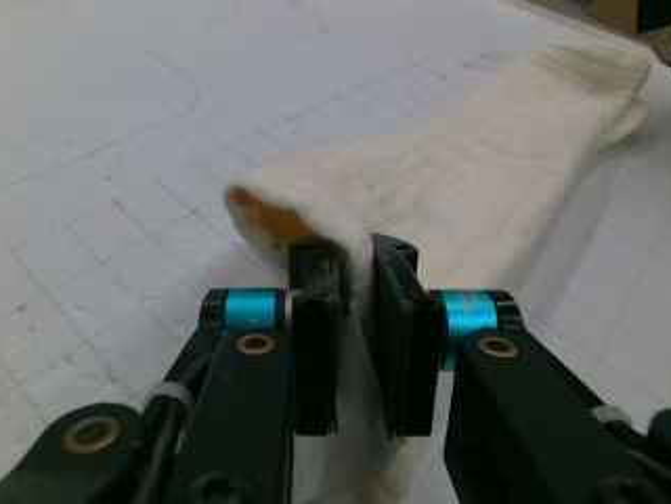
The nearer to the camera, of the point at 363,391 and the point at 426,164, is the point at 363,391.
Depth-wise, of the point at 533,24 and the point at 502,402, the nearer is the point at 502,402.
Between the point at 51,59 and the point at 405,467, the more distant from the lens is the point at 51,59.
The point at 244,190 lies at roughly 10.5 centimeters from the camera.
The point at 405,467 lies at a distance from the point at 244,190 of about 7.1 centimeters.
